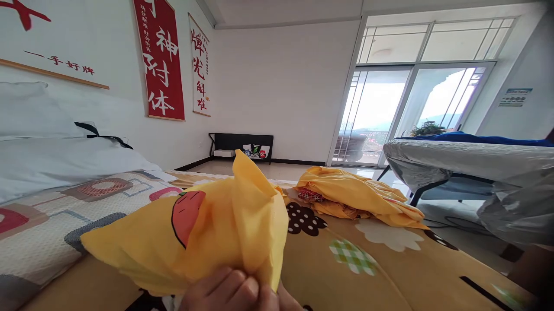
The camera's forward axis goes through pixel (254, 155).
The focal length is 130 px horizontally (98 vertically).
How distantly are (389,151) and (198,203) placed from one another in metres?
1.765

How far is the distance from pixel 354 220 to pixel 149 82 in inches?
78.30

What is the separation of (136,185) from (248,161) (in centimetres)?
57.4

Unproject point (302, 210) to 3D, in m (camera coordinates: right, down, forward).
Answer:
(0.215, 0.326, 0.599)

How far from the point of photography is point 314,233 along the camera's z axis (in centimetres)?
46.3

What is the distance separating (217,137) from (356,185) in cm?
245.5

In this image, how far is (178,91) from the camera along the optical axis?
5.176 ft

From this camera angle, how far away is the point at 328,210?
0.563 m

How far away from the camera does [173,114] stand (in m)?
1.592

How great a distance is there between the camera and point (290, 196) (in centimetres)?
73.0

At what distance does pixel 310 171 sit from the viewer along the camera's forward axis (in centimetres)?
77.9

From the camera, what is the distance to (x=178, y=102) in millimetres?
1617

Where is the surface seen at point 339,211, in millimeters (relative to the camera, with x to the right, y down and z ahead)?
(347, 306, 549)

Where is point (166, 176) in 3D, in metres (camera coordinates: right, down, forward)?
(-0.543, 0.177, 0.827)

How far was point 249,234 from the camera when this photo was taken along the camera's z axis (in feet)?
0.548

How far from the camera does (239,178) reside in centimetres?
21.5
